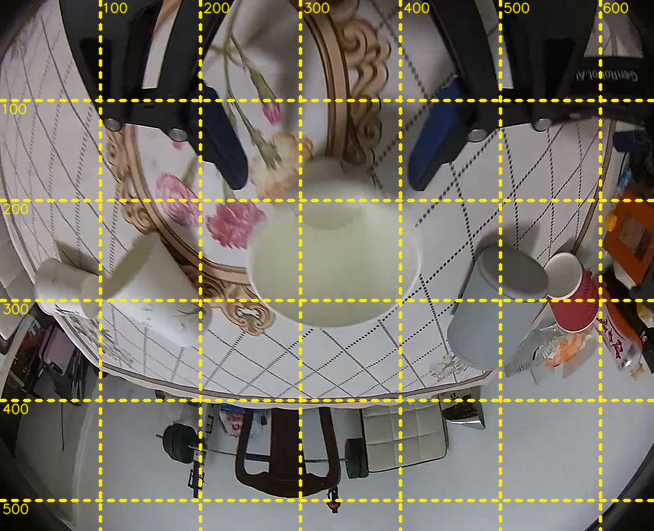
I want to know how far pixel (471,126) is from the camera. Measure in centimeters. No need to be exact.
7

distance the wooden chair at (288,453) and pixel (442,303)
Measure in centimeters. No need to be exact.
92

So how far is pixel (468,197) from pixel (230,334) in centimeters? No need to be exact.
27

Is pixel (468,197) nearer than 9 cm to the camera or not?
no

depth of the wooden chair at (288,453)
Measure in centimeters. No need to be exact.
74

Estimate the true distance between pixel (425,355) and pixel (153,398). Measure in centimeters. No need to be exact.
263

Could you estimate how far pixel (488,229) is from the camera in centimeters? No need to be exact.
20

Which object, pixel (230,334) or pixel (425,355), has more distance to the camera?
pixel (425,355)

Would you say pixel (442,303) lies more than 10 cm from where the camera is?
yes

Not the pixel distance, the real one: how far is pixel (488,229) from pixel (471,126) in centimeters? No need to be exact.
17

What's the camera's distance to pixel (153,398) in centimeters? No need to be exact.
169

